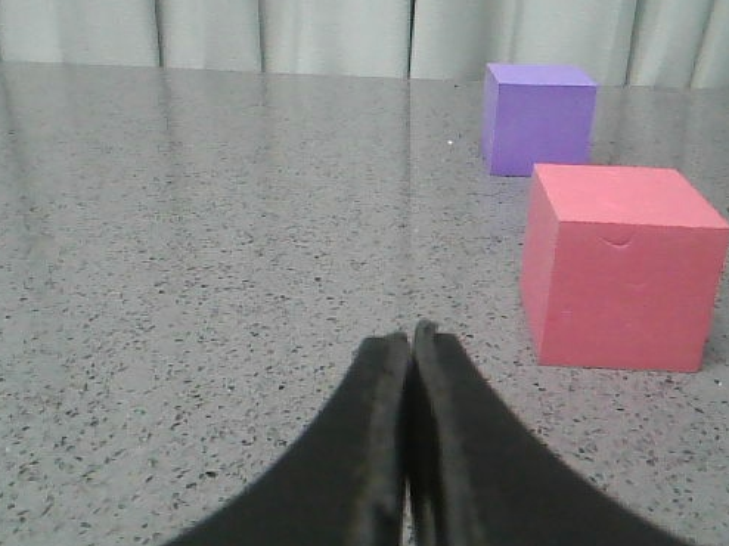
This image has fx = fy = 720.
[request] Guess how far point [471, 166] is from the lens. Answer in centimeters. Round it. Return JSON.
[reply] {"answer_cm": 47}
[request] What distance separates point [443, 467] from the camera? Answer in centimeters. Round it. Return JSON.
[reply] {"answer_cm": 8}
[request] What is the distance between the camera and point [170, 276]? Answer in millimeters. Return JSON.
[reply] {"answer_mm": 330}
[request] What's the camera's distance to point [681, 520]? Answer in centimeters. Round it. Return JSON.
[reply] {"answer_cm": 21}
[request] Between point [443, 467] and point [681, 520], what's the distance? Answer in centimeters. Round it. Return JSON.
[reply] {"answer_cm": 15}
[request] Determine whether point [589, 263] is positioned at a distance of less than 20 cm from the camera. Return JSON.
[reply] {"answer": false}
